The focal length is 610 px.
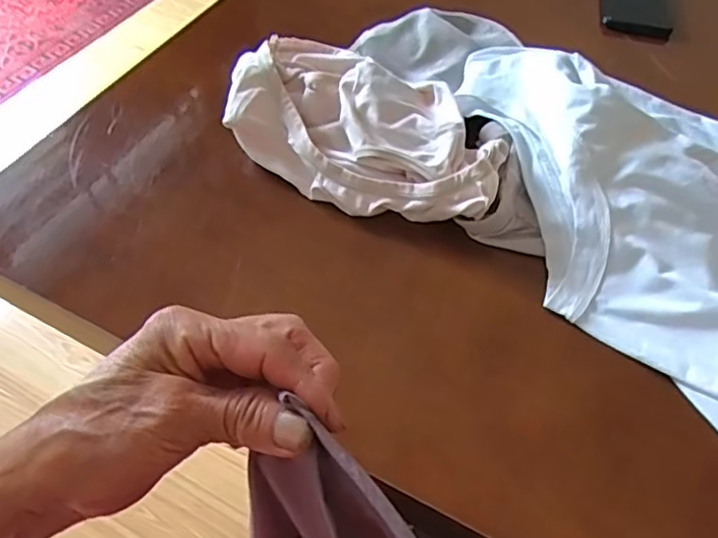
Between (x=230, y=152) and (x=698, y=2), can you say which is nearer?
(x=230, y=152)

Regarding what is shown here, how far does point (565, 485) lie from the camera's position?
36.1cm

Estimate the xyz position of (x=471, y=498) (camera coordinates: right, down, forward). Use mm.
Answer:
(67, 136, 355)

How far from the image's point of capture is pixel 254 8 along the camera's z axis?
64.2cm

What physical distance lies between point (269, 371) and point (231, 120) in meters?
0.322

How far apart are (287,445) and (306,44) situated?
441 mm

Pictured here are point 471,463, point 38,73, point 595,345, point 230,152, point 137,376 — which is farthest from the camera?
point 38,73

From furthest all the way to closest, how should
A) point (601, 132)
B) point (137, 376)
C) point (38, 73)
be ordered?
point (38, 73) > point (601, 132) > point (137, 376)

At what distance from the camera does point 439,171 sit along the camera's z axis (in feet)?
1.494

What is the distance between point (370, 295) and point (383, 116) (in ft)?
0.476

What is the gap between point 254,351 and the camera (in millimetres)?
242

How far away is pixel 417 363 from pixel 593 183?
0.639 ft

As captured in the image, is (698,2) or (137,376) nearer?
(137,376)

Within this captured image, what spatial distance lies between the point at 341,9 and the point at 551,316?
433 mm

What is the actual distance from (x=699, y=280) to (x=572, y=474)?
0.181 meters

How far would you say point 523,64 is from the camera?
516 millimetres

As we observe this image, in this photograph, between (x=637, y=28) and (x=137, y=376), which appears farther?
(x=637, y=28)

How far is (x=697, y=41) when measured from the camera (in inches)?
24.97

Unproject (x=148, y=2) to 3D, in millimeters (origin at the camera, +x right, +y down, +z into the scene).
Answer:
(-631, -804, 1873)

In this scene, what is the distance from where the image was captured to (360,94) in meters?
0.488

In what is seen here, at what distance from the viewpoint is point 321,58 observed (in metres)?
0.556

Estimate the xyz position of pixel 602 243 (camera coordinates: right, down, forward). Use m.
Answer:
(0.183, -0.019, 0.444)

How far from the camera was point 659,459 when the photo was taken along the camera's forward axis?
36.9cm
